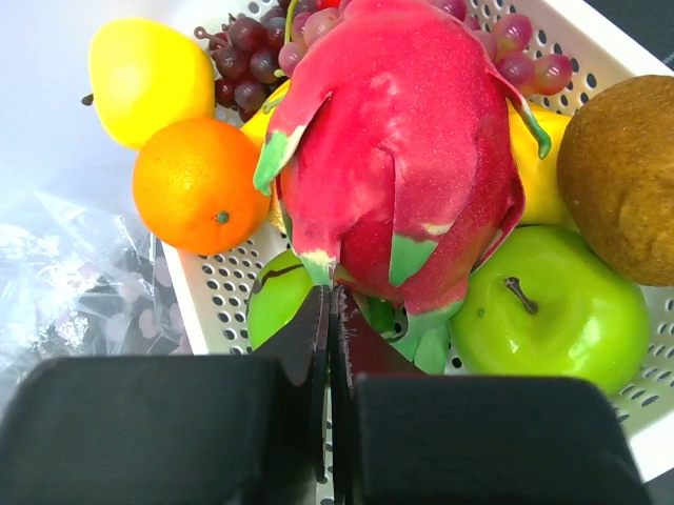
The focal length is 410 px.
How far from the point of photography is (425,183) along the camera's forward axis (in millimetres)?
123

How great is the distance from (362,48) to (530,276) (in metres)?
0.106

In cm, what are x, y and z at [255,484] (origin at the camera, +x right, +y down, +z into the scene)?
(-0.7, 1.8, 3.2)

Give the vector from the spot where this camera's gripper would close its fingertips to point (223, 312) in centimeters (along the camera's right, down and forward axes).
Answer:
(-6.4, 1.8, 9.2)

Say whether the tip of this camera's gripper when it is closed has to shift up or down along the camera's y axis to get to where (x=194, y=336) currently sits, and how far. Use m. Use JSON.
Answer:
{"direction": "down", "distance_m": 0.027}

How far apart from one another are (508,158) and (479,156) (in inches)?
0.72

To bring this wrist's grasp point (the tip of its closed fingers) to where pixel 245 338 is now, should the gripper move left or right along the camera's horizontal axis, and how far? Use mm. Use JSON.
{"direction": "left", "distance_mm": 52}

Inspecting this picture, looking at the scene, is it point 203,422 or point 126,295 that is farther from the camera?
point 126,295

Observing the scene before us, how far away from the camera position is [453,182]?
125 mm

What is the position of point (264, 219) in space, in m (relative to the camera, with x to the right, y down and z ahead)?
(-0.042, -0.019, 0.236)

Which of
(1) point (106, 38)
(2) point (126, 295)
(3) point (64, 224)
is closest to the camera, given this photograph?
(1) point (106, 38)

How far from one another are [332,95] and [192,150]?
0.349 ft

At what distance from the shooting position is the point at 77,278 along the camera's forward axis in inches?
13.53

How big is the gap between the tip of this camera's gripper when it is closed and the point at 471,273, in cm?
6.1

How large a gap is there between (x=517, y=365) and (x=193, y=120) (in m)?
0.199

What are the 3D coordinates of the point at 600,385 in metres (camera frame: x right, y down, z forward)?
(0.096, 0.049, 0.150)

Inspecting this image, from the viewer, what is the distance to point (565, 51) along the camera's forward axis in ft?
0.591

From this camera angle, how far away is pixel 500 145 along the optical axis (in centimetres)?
13.8

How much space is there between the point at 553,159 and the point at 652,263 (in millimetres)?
57

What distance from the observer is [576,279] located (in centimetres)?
15.4

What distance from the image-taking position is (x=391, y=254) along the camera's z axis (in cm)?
13.3

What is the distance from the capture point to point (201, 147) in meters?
0.208

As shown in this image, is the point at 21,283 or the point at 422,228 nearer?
the point at 422,228

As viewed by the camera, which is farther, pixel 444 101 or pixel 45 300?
pixel 45 300

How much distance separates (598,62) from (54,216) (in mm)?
361

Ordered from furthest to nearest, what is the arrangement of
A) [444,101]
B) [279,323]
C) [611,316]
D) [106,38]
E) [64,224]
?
[64,224] > [106,38] > [279,323] > [611,316] > [444,101]

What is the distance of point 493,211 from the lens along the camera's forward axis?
0.143 meters
